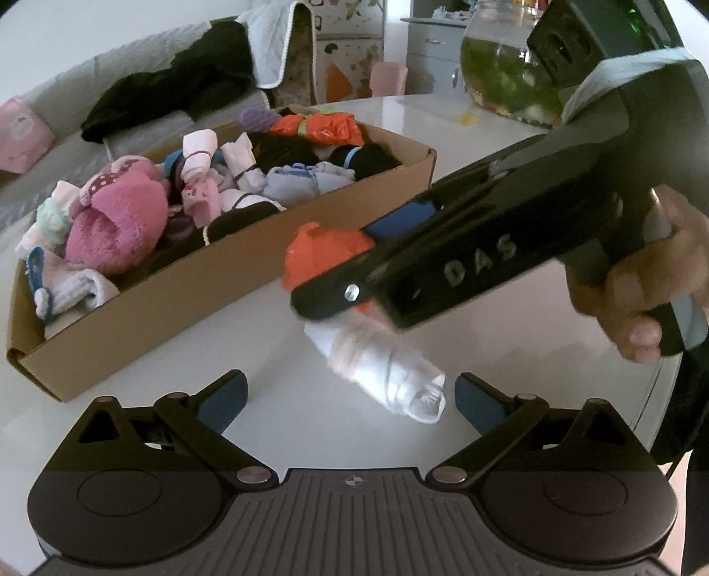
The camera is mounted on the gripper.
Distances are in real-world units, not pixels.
Give me the direct distance from the spot at pixel (317, 371) to the spot at pixel (301, 59). Round it.
Answer: 123cm.
Measure how far the spot at pixel (357, 218) and the spot at pixel (526, 193) are from each other. Round it.
Answer: 15cm.
Depth-wise, which is further back, the spot at pixel (301, 59) or the spot at pixel (526, 193)?
Answer: The spot at pixel (301, 59).
